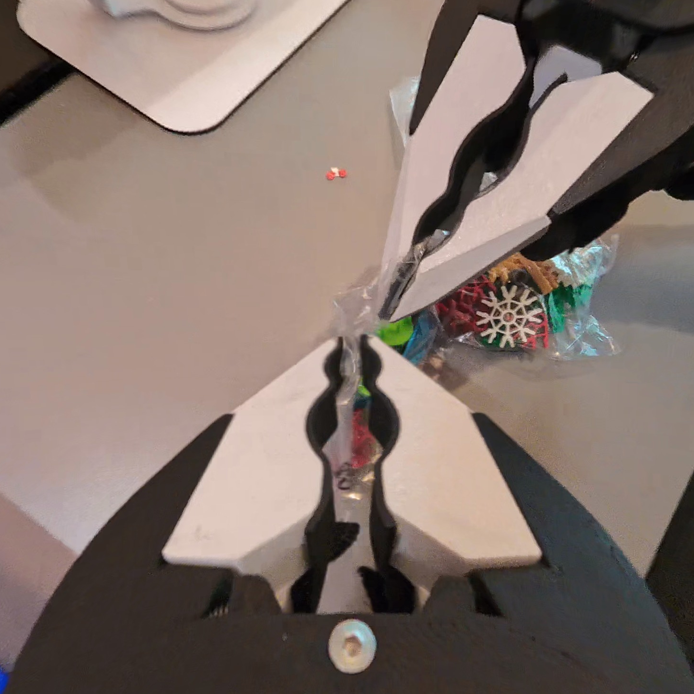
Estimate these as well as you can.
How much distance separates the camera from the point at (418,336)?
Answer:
Approximately 22.5 cm.
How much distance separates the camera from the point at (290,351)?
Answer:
Approximately 24.1 cm.
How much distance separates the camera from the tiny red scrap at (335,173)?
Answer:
Approximately 28.4 cm.
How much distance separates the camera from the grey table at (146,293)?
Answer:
Approximately 24.5 cm.
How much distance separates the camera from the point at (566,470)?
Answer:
Approximately 23.2 cm.
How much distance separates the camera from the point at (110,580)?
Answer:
Approximately 5.8 cm.
